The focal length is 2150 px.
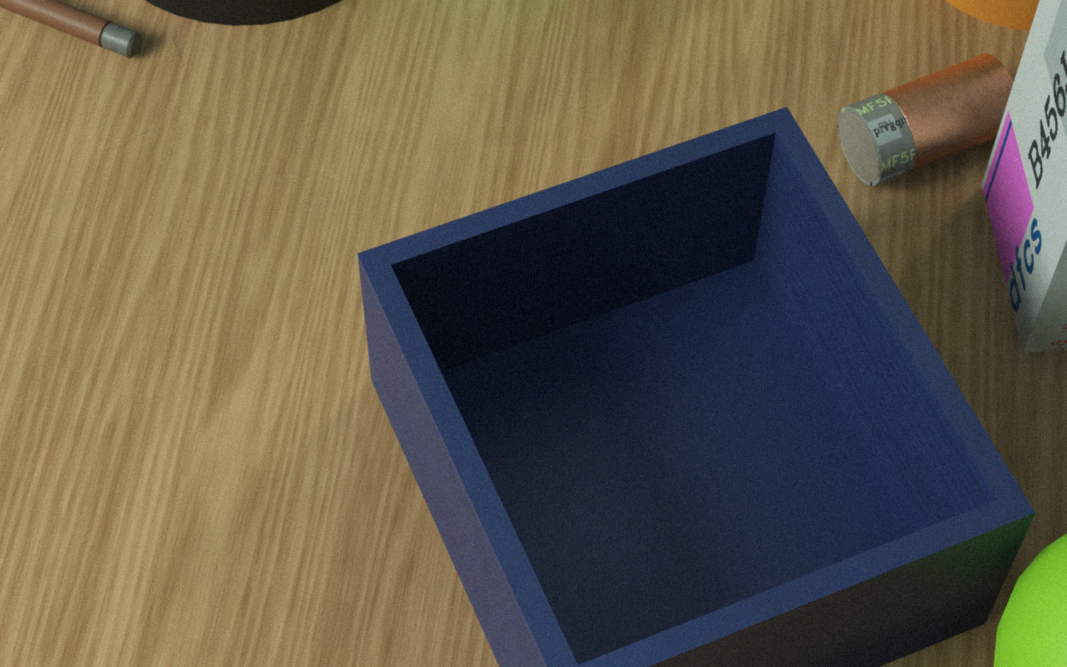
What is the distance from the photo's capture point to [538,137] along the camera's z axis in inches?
26.65

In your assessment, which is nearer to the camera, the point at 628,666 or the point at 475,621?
the point at 628,666

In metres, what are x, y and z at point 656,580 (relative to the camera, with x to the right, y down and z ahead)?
(0.034, 0.068, 0.593)

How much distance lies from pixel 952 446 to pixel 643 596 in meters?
0.097

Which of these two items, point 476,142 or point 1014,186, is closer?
point 1014,186

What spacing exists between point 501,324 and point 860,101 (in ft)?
0.443

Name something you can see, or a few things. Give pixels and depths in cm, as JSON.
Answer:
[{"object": "bin", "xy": [688, 420], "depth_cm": 62.0}]

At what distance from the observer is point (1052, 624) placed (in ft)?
1.714

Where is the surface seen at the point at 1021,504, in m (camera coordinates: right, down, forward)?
(0.122, 0.043, 0.535)

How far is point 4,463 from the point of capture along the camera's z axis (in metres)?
0.614

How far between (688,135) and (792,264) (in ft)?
0.254

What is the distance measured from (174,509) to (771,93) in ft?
0.762

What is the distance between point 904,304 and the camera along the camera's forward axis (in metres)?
0.566

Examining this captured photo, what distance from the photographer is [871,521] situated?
0.603 meters

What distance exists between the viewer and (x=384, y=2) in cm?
70.6

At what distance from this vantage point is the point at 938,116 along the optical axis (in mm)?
652

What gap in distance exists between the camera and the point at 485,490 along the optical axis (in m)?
0.535
